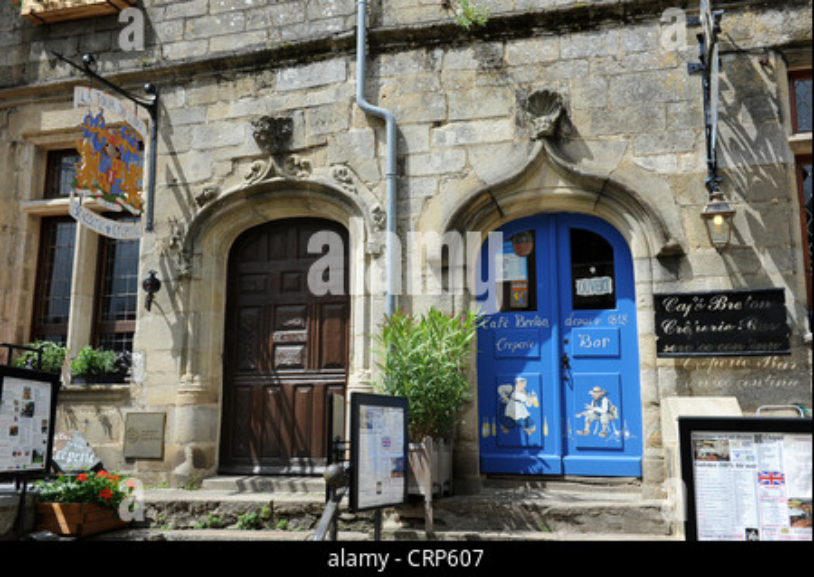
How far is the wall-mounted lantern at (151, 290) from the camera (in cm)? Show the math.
Endpoints: (153, 270), (147, 311)
Real span ≈ 38.3 cm
Apparent span = sqrt((153 - 147)^2 + (311 - 270)^2) = 41 px
Focal length ≈ 720 px
Depth = focal length * real span / apparent span = 720 * 38.3 / 41 = 672.6 cm
